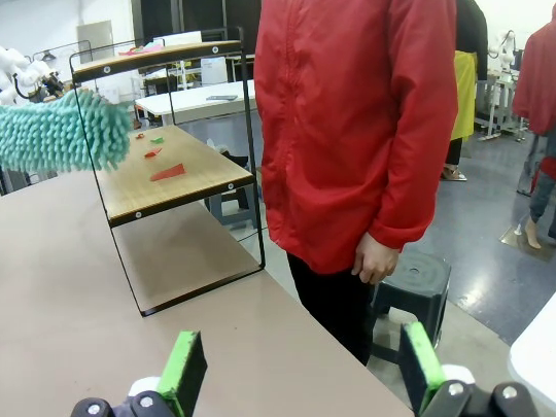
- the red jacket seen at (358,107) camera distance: 22.3 inches
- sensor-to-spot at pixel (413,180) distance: 21.0 inches
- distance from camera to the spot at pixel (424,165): 20.6 inches
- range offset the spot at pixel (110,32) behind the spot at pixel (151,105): 143.6 inches
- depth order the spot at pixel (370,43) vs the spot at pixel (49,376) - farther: The spot at pixel (370,43)
